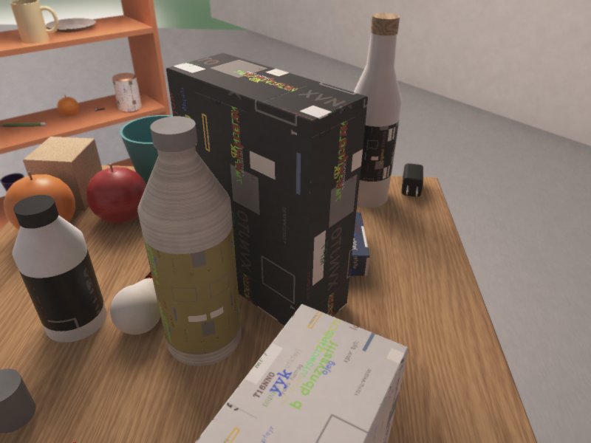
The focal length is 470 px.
Question: The plug at pixel (412,180) closer than 60 in to the lens?
a) Yes
b) No
Answer: a

Question: distance from the plug at pixel (412,180) to the box at pixel (279,175)?
a) 13 in
b) 7 in
c) 4 in
Answer: a

Question: Pixel (87,192) or the bulb at pixel (136,308), which one's closer?
a) pixel (87,192)
b) the bulb at pixel (136,308)
Answer: b

Question: What's the z-distance of the box at pixel (279,175) from the camera?
a) 55 in
b) 7 in
c) 14 in
d) 28 in
Answer: c

Question: Along the viewing direction, how far away is the bottle at pixel (57,271)?
a) 15 in
b) 70 in
c) 33 in
Answer: a

Question: Estimate the distance between the camera and pixel (230,354).
a) 83 in
b) 49 in
c) 29 in
d) 17 in
Answer: d

Question: Which is closer to the camera if you compare pixel (364,242) and pixel (563,351)?
a) pixel (364,242)
b) pixel (563,351)
Answer: a

